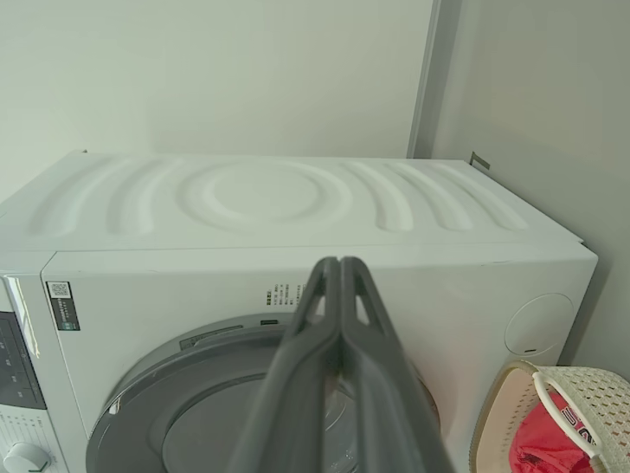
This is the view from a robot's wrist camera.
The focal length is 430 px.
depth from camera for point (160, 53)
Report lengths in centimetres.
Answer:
99
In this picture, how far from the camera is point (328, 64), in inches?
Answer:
41
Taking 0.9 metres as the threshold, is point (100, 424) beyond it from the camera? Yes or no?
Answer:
no
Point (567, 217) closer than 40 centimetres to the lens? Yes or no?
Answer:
no
